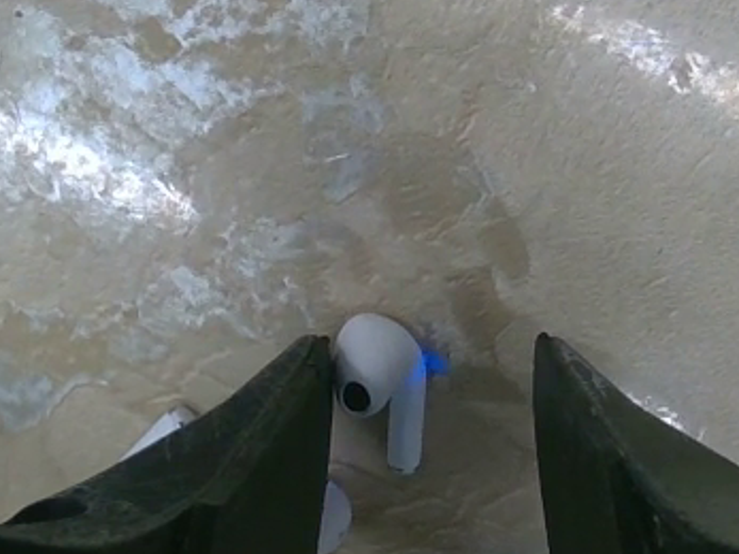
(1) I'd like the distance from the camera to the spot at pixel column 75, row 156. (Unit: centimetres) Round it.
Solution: 15 centimetres
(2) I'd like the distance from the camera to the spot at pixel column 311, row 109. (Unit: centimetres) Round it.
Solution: 15 centimetres
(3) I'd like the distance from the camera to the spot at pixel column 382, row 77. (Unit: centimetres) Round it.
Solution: 14 centimetres
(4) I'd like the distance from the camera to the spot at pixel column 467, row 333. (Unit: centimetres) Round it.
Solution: 15 centimetres
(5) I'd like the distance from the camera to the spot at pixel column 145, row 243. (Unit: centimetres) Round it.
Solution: 16 centimetres
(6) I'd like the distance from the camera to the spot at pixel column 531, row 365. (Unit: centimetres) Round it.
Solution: 15 centimetres
